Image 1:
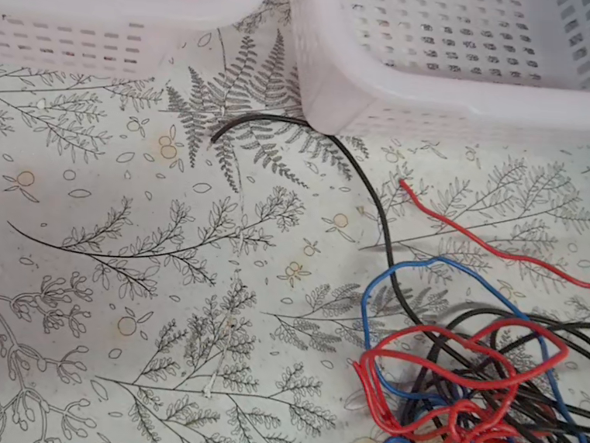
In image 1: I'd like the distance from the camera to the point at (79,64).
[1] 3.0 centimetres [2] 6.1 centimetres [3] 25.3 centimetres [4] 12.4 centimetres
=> [3]
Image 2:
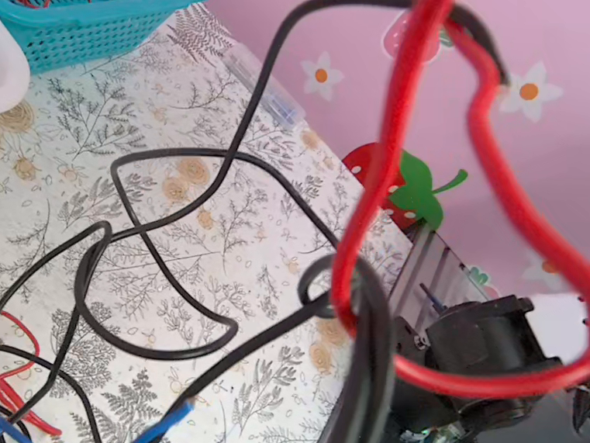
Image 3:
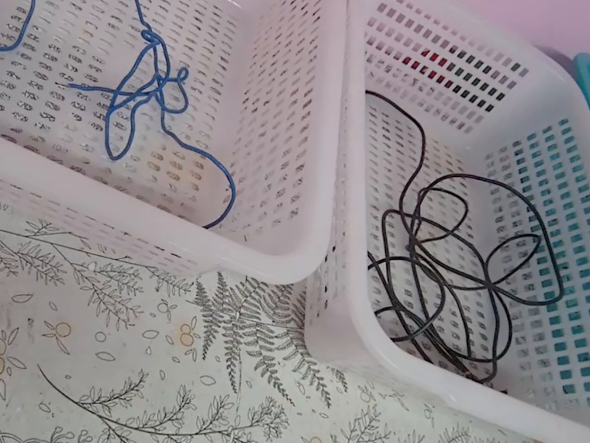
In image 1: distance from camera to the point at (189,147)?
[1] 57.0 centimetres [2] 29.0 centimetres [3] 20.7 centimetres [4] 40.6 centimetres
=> [2]
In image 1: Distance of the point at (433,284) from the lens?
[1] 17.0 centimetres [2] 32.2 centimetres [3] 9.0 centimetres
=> [2]
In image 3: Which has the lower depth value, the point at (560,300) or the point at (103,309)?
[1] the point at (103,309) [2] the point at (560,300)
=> [1]
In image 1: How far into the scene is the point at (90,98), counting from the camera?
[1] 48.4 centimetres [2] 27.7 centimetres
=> [2]
